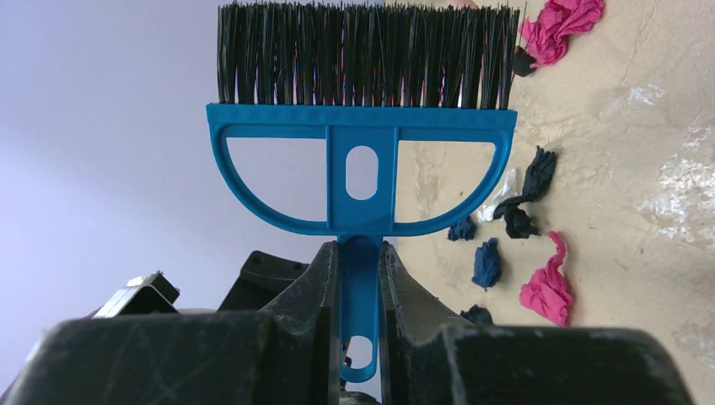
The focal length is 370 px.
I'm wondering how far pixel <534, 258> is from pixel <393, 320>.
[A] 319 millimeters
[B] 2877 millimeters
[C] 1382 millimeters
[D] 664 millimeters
A
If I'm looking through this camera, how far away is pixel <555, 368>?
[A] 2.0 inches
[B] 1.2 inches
B
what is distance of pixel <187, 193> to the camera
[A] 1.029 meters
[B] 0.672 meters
B
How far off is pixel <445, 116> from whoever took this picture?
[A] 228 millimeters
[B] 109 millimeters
B
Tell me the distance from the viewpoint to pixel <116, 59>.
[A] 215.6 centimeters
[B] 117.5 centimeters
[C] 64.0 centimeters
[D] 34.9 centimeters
C
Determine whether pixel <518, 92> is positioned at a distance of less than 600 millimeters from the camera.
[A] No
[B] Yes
B
